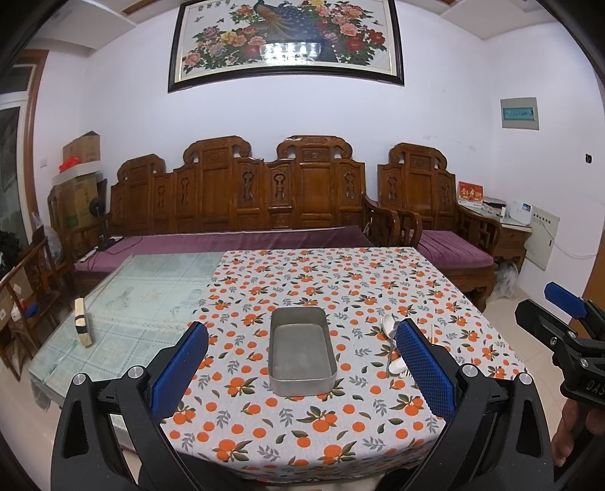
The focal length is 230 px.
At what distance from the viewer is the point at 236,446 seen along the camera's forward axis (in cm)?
26.9

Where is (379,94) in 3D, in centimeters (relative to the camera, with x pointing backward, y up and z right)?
(-134.1, 119.4, 57.5)

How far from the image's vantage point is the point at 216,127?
1.42 m

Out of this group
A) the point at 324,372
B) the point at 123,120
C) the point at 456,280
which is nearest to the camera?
the point at 324,372

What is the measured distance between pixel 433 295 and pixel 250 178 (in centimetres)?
134.7

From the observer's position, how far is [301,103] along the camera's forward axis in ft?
4.53

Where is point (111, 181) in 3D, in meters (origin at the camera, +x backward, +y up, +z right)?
(-1.488, 0.674, -1.707)

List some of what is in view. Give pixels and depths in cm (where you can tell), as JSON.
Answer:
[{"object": "orange-print tablecloth", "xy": [340, 287], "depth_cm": 71.2}, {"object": "small wrapped wooden block", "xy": [82, 321]}, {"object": "carved wooden sofa", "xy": [242, 204], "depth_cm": 155.1}, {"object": "empty grey metal tin", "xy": [301, 351], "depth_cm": 47.5}]

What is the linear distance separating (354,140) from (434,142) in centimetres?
67.1

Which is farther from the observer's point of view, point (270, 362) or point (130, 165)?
point (130, 165)

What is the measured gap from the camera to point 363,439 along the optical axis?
11.06 inches

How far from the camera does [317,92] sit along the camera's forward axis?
4.418 ft

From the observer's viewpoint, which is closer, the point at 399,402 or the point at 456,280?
the point at 399,402

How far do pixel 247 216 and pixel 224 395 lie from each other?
4.379 ft

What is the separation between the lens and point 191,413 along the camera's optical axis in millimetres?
315

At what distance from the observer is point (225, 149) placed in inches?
57.52

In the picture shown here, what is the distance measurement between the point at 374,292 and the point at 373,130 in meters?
1.32

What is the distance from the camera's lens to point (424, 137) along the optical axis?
145.2 cm
